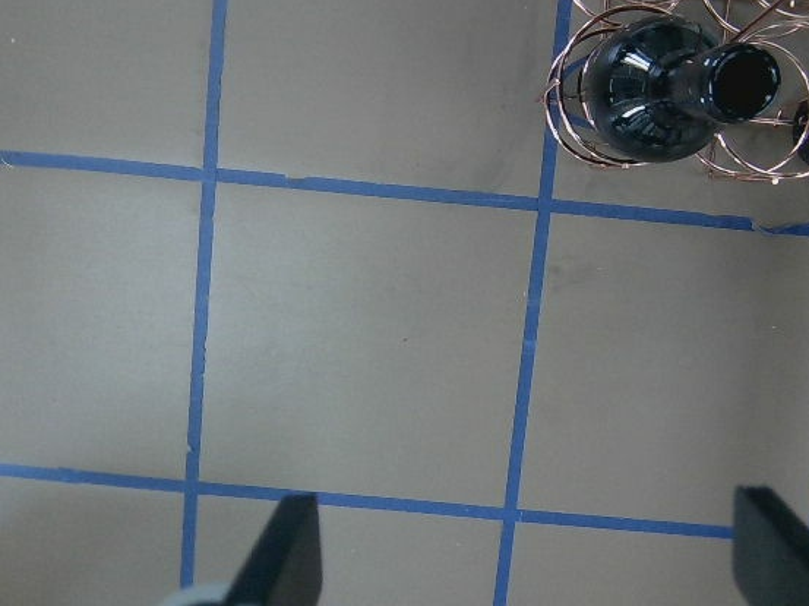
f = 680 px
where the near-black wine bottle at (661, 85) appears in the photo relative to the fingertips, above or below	Above.
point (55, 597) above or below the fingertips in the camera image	Below.
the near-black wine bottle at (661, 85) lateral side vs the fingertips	Right.
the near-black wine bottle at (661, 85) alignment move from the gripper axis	70 mm right, 115 mm up.
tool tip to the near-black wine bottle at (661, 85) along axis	148 mm.
